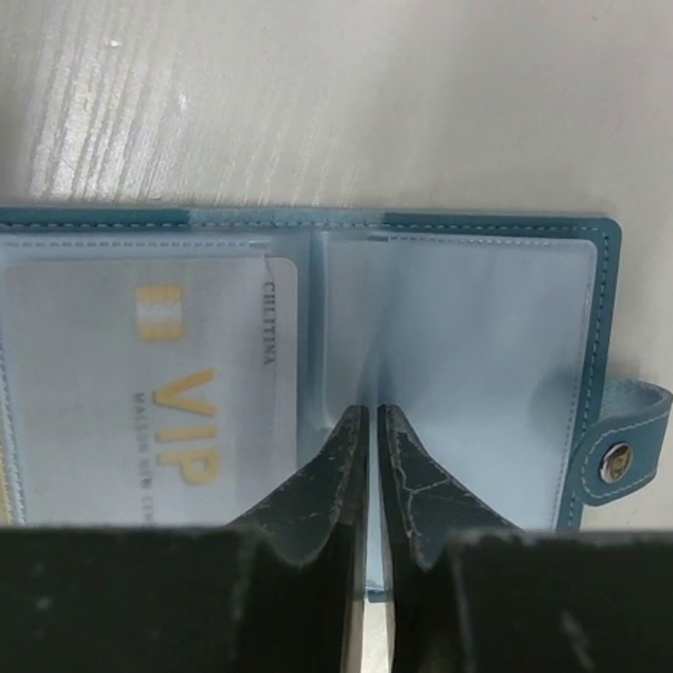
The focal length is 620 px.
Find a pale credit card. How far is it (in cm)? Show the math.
Location: (145, 358)
Edge pixels: (0, 394), (296, 389)
Size in the image = √((296 - 0)² + (394 - 389)²) = 296 px
Actual size ≈ 6.2 cm
Distance = focal length × actual size / size in the image = 620 × 6.2 / 296 = 13.0 cm
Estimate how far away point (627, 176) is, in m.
0.148
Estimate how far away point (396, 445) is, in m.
0.114
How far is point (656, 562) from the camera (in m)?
0.033
